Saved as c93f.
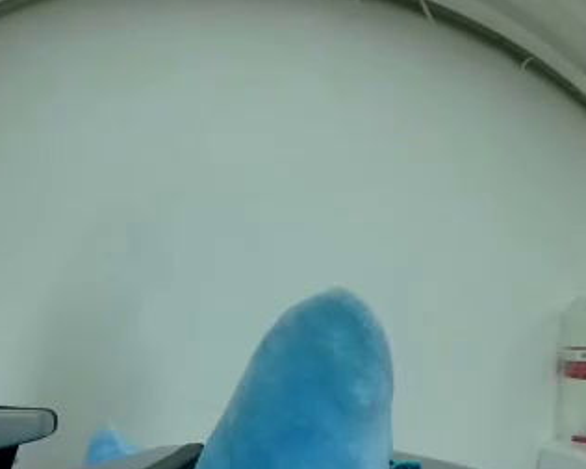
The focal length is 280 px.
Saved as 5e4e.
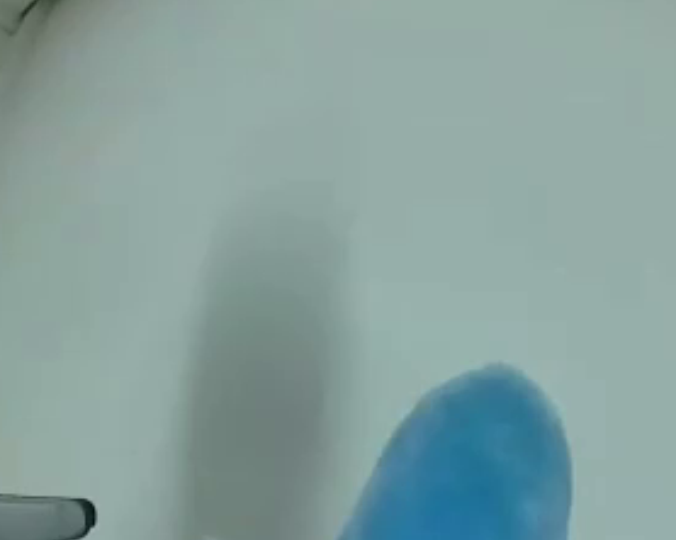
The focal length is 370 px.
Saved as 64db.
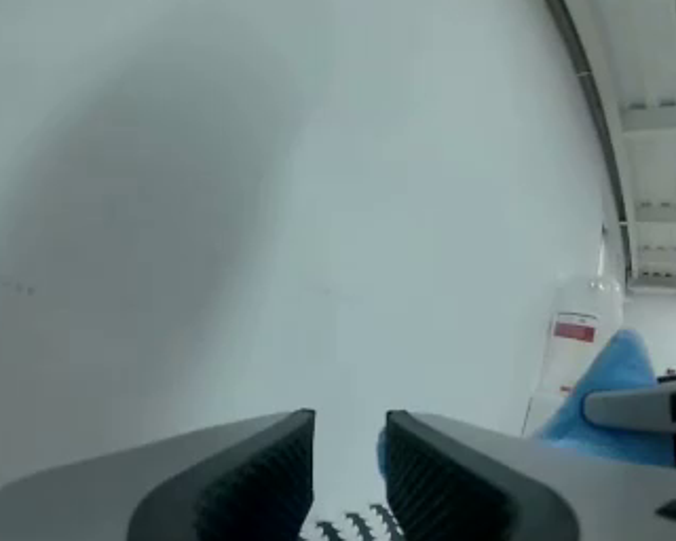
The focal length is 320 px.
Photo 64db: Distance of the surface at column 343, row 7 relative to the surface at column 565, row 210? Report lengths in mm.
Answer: Best guess: 1346 millimetres.
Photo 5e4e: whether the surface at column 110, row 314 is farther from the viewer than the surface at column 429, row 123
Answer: Yes.
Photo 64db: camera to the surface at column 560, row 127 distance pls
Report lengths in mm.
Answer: About 1235 millimetres from the camera.
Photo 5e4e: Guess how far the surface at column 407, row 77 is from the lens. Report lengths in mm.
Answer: The camera is 540 millimetres from the surface at column 407, row 77.
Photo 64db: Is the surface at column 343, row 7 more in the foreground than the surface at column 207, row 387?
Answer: No.
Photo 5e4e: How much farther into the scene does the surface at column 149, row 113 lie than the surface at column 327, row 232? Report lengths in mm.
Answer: Looks like 260 millimetres.
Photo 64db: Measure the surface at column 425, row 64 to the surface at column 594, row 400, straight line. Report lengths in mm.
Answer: It comes to 645 millimetres.
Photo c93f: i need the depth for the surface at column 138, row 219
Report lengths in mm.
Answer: The depth is 654 millimetres.
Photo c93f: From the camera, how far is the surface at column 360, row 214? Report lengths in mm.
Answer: About 757 millimetres from the camera.
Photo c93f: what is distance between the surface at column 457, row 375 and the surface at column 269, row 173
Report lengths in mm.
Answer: My estimate is 742 millimetres.
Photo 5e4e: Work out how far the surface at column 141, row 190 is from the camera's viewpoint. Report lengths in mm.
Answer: Close to 705 millimetres.
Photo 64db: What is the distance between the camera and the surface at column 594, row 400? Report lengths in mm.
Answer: It's about 188 millimetres away.
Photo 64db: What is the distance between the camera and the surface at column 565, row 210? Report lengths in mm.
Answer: It's about 1269 millimetres away.
